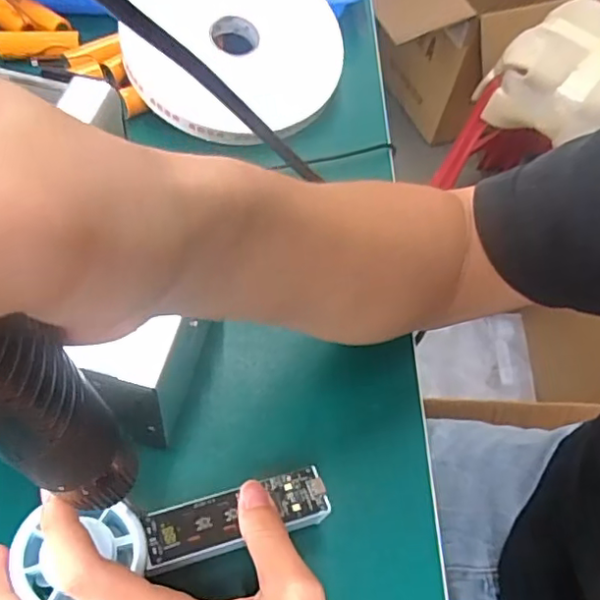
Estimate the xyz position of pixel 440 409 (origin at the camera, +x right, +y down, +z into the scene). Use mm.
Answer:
(185, 149, 799)

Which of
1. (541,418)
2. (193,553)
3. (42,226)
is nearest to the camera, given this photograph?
(42,226)

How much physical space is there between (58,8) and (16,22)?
0.045 m

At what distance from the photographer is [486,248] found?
0.326m

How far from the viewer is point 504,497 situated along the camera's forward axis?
499mm

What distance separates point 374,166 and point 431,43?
3.946 ft

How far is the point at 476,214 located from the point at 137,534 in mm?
236

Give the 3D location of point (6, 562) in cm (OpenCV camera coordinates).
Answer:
(-12.8, 11.5, 23.8)

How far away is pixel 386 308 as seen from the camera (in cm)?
29.5

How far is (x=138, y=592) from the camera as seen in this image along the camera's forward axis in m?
0.217

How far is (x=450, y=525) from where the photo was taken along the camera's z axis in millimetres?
514

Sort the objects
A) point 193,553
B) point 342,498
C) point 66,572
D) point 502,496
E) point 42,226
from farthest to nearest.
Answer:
point 502,496, point 342,498, point 193,553, point 66,572, point 42,226

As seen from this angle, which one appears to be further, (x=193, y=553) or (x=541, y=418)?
(x=541, y=418)

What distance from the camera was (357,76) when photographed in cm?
54.2

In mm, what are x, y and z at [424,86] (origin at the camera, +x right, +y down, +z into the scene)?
(317, -544, 1659)

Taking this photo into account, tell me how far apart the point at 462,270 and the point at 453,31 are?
4.274ft

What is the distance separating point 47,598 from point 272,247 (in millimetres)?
174

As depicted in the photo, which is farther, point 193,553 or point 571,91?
point 571,91

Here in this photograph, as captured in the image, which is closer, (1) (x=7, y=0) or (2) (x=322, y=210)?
(2) (x=322, y=210)

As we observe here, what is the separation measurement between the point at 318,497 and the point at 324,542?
1.45 inches

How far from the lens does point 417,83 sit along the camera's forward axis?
66.29 inches

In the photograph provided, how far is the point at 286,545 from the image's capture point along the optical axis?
25.8 centimetres

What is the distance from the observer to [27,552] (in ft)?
0.784
